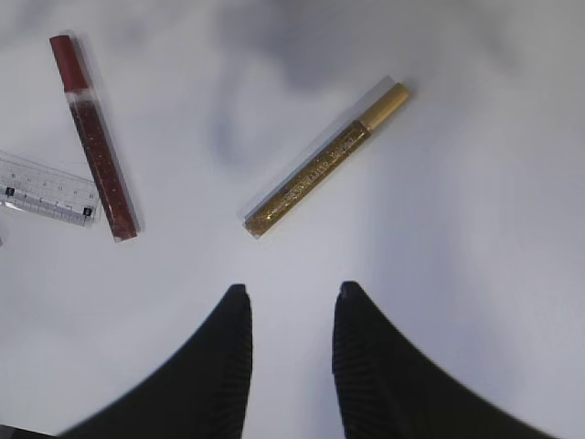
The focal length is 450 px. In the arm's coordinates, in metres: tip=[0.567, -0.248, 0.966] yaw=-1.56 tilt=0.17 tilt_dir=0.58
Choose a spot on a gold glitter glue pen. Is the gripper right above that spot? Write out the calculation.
Gold glitter glue pen: at (358, 132)
Going straight down, the gripper lands at: (309, 169)
Offset right in the image ≈ 0.029 m
Offset up in the image ≈ 0.023 m
Image right, in the arm's axes = (cos(yaw), sin(yaw)) = (cos(-1.56), sin(-1.56)) = (0.011, -1.000)
Image up, in the arm's axes = (-sin(yaw), cos(yaw)) = (1.000, 0.011)
Move = offset right · image right + offset up · image up = 0.029 · (0.011, -1.000) + 0.023 · (1.000, 0.011) = (0.023, -0.029) m
Goal = tip + move = (0.567, -0.248) + (0.023, -0.029) = (0.590, -0.277) m
Length of the move = √(0.023² + (-0.029)²) = 0.037 m
Lined up (within 0.02 m)? 0.037 ≥ 0.02, so no
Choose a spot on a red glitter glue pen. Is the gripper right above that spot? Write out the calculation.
Red glitter glue pen: at (79, 95)
Going straight down, the gripper lands at: (309, 169)
Offset right in the image ≈ -0.144 m
Offset up in the image ≈ 0.044 m
Image right, in the arm's axes = (cos(yaw), sin(yaw)) = (cos(-1.56), sin(-1.56)) = (0.011, -1.000)
Image up, in the arm's axes = (-sin(yaw), cos(yaw)) = (1.000, 0.011)
Move = offset right · image right + offset up · image up = -0.144 · (0.011, -1.000) + 0.044 · (1.000, 0.011) = (0.042, 0.144) m
Goal = tip + move = (0.567, -0.248) + (0.042, 0.144) = (0.609, -0.104) m
Length of the move = √(0.042² + 0.144²) = 0.150 m
Lined up (within 0.02 m)? 0.150 ≥ 0.02, so no
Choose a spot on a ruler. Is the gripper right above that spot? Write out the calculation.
Ruler: at (49, 192)
Going straight down, the gripper lands at: (309, 169)
Offset right in the image ≈ -0.172 m
Offset up in the image ≈ -0.019 m
Image right, in the arm's axes = (cos(yaw), sin(yaw)) = (cos(-1.56), sin(-1.56)) = (0.011, -1.000)
Image up, in the arm's axes = (-sin(yaw), cos(yaw)) = (1.000, 0.011)
Move = offset right · image right + offset up · image up = -0.172 · (0.011, -1.000) + (-0.019) · (1.000, 0.011) = (-0.021, 0.172) m
Goal = tip + move = (0.567, -0.248) + (-0.021, 0.172) = (0.546, -0.076) m
Length of the move = √((-0.021)² + 0.172²) = 0.173 m
Lined up (within 0.02 m)? 0.173 ≥ 0.02, so no
